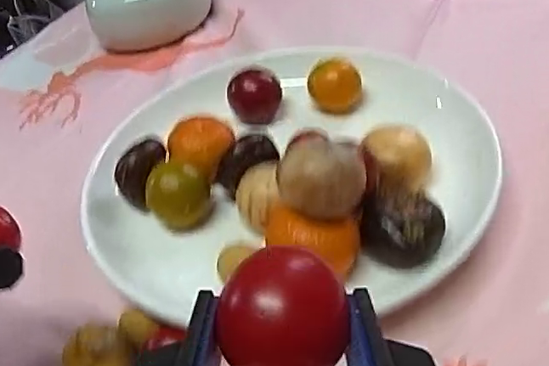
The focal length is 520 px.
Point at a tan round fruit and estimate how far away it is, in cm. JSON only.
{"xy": [257, 192], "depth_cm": 28.3}
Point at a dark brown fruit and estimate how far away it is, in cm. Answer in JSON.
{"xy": [134, 166], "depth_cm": 30.7}
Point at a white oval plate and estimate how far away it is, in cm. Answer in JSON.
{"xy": [158, 269], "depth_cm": 28.9}
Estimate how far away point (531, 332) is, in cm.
22.9
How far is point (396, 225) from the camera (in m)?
0.254
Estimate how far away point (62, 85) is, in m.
0.496
